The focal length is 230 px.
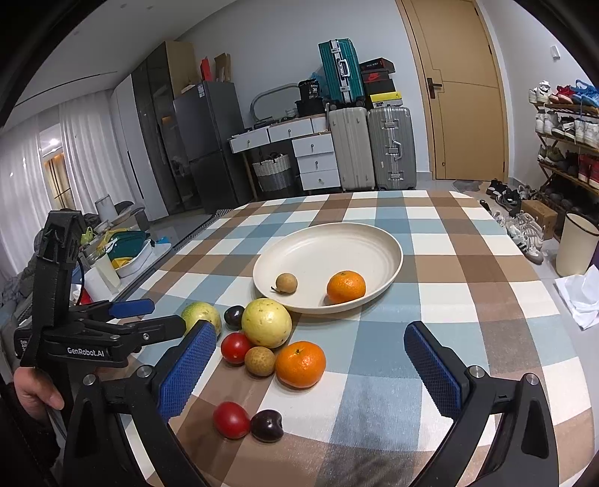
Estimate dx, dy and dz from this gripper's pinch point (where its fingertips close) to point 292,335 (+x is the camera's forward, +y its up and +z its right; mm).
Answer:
(102, -42, -20)

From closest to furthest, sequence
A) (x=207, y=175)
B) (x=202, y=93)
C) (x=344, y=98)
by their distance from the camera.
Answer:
(x=344, y=98) → (x=202, y=93) → (x=207, y=175)

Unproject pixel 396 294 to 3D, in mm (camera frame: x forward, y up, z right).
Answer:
(251, -40, 99)

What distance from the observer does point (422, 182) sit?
2031 mm

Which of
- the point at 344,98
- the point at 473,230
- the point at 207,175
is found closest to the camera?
the point at 473,230

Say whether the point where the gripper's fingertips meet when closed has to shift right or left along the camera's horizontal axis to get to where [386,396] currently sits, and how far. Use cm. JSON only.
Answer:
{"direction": "right", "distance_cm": 6.0}

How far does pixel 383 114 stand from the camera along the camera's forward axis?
4.760 feet

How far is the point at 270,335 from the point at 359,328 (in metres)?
0.09

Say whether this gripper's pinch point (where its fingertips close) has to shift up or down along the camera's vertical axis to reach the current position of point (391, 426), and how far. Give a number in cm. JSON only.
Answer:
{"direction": "down", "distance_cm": 8.8}

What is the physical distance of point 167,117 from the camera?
1992 mm

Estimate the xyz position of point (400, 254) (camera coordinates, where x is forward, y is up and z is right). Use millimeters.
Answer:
(273, 7, 112)

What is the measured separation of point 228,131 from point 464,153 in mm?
2462

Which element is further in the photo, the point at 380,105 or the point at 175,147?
the point at 175,147

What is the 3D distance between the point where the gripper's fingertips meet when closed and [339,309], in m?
0.10

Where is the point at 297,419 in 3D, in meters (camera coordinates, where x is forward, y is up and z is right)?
(0.151, -0.127, -0.011)

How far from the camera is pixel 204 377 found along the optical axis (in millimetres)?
197

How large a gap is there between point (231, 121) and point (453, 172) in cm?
241.3

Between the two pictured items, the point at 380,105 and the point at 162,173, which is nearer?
the point at 380,105

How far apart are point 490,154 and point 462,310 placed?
2569mm

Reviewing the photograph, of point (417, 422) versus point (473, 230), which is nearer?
point (417, 422)

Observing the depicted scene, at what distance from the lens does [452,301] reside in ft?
0.72

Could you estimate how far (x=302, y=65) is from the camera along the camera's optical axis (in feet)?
5.63

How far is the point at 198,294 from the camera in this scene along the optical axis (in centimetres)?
32.8

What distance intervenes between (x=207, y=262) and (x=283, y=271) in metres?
0.18

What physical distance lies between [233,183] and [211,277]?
6.837 ft

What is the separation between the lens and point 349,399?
160 mm

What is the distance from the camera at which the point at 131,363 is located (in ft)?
0.70
